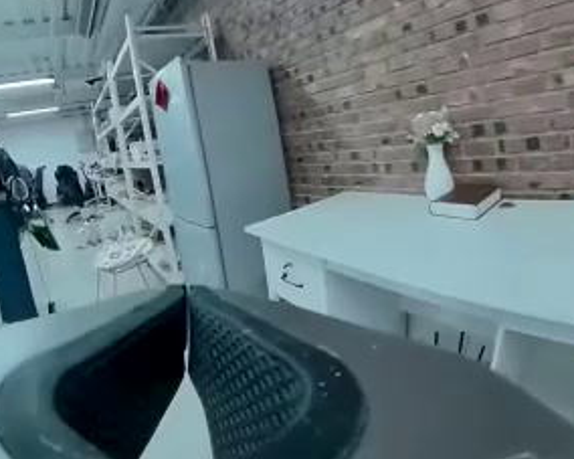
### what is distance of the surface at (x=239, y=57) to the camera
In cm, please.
177.9

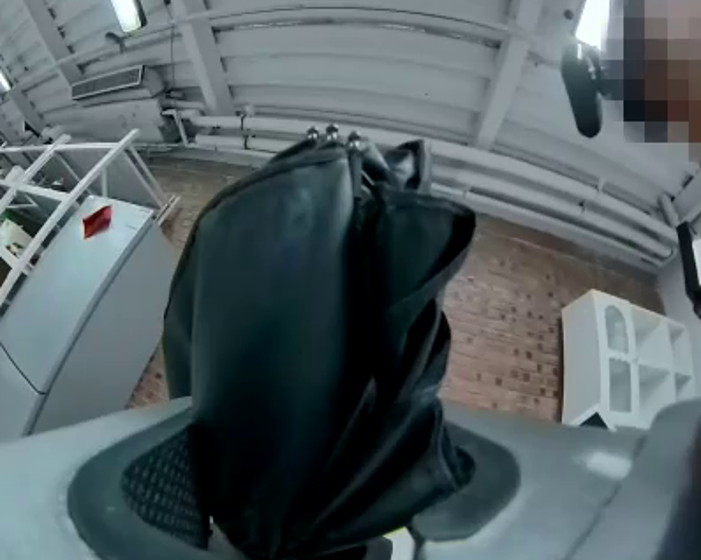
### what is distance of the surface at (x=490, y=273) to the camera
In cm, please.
159.4

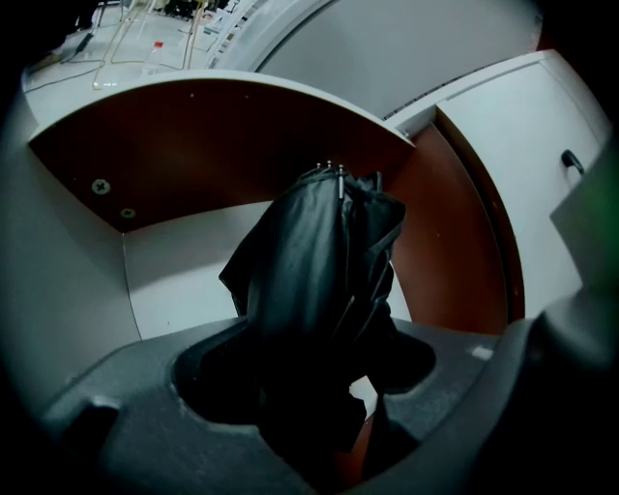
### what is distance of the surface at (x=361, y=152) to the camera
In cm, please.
10.7

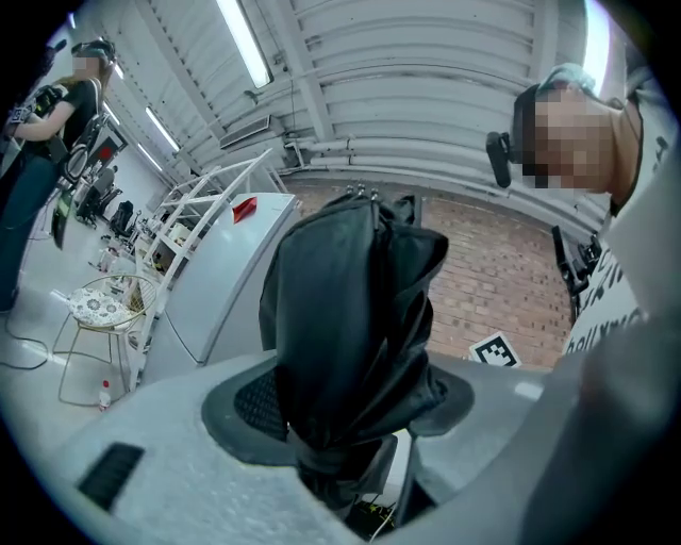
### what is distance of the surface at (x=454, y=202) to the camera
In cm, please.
125.6

